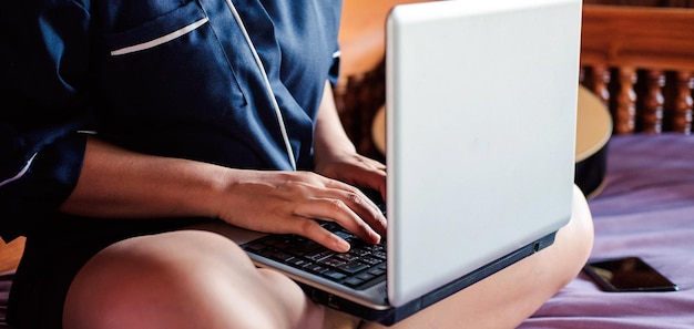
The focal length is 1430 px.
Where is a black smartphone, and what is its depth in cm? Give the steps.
Pixel: (628, 276)
Endpoints: (583, 268), (676, 285)
Size in the image = sqrt((676 - 583)**2 + (285 - 268)**2) = 95 px
True size ~ 12.5 cm
Depth = focal length * true size / size in the image = 1430 * 12.5 / 95 = 188.2 cm
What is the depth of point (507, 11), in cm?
132.9
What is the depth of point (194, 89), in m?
1.56
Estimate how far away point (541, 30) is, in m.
1.39
